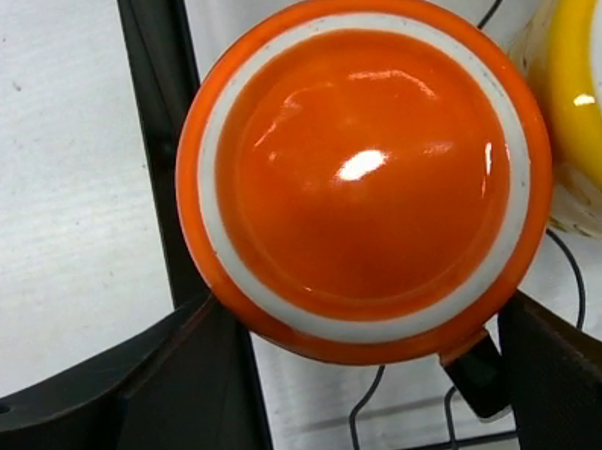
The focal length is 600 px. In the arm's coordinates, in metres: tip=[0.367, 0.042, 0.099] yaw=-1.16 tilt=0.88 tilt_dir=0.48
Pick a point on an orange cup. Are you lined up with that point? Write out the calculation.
Orange cup: pixel (363, 165)
Going straight down, the gripper lands at: (364, 293)
Offset right in the picture ≈ 0.003 m
Offset up in the picture ≈ 0.029 m
Picture right, in the arm's axes = (cos(yaw), sin(yaw)) = (cos(-1.16), sin(-1.16)) = (0.399, -0.917)
Picture up, in the arm's axes = (-sin(yaw), cos(yaw)) = (0.917, 0.399)
Move = offset right × picture right + offset up × picture up = 0.003 × (0.399, -0.917) + 0.029 × (0.917, 0.399) = (0.028, 0.009) m
Target = tip + move = (0.367, 0.042) + (0.028, 0.009) = (0.395, 0.051) m
Distance to move = √(0.028² + 0.009²) = 0.029 m
Lined up (within 0.02 m)? 0.029 ≥ 0.02, so no
